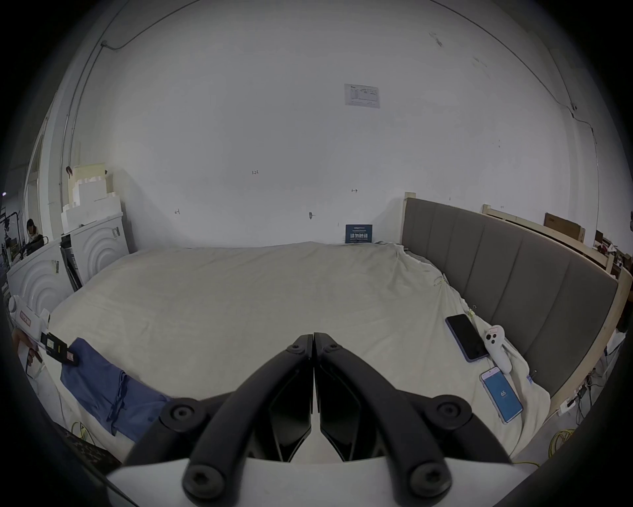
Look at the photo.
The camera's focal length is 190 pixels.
Prompt: Could you check if pixel x=243, y=209 is closer to the camera than 0.5 meters?
A: Yes
B: No
Response: B

Prompt: I'm trying to figure out how much farther back pixel x=407, y=233 is than pixel x=195, y=277. Any idea?
A: 1.472 meters
B: 0.854 meters
C: 0.288 meters
D: 0.496 meters
Response: C

Prompt: Depth reading at pixel x=304, y=279?
A: 0.725 meters
B: 0.207 meters
C: 0.387 meters
Response: A

Prompt: How far away does pixel x=255, y=192 sit from the point where this was shot?
A: 1.091 meters
B: 2.072 meters
C: 3.934 meters
Response: A

Prompt: Looking at this photo, what's the depth of pixel x=343, y=358?
A: 0.038 meters
B: 0.076 meters
Response: B

Prompt: depth of pixel x=195, y=204
A: 1.098 meters
B: 0.540 meters
Response: A

Prompt: Now find how far pixel x=407, y=233 is from pixel x=343, y=358.
A: 0.543 meters
B: 1.078 meters
Response: B

